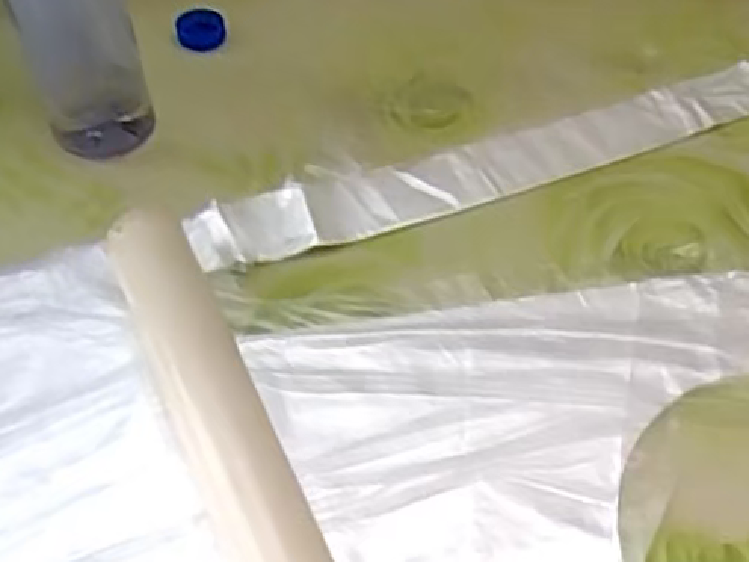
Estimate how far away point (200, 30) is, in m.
0.62
